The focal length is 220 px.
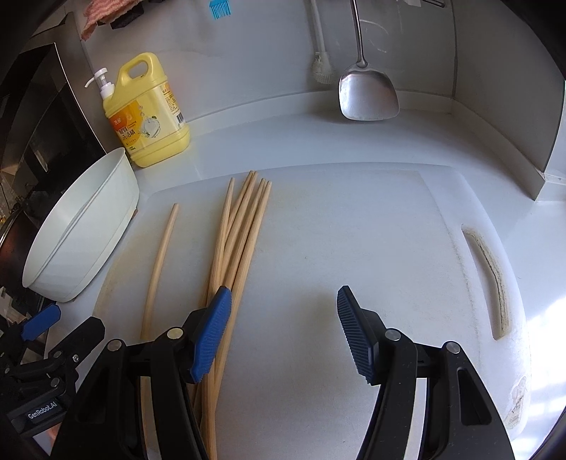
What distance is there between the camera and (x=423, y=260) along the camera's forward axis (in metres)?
0.128

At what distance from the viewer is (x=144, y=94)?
0.242 m

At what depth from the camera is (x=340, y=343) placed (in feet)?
0.361

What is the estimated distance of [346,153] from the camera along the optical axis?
23.7 centimetres

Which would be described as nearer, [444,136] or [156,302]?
[156,302]

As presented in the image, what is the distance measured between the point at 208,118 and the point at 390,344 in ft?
1.464

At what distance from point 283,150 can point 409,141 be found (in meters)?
0.174

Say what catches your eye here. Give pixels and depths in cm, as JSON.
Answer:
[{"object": "metal spatula", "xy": [368, 88], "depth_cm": 24.4}, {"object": "yellow dish-soap bottle", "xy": [149, 113], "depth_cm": 27.2}, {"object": "white brush", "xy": [322, 67], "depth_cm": 27.3}, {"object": "white cutting board", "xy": [354, 248], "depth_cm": 14.6}, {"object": "single wooden chopstick", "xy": [161, 262], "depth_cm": 17.5}]

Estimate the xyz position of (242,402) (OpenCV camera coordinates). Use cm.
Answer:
(-2.4, 9.1, 9.7)

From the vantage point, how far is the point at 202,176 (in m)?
0.270

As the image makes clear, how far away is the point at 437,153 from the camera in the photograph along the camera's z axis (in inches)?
8.38

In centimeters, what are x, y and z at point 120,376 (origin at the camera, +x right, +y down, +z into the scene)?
(-5.5, 4.6, 4.7)

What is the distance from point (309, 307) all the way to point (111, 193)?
255mm

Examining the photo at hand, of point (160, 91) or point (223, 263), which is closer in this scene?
point (223, 263)

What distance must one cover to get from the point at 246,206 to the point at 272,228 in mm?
33

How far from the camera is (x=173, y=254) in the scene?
0.177 meters

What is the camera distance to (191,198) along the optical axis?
0.225m

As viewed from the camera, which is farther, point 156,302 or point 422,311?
point 156,302
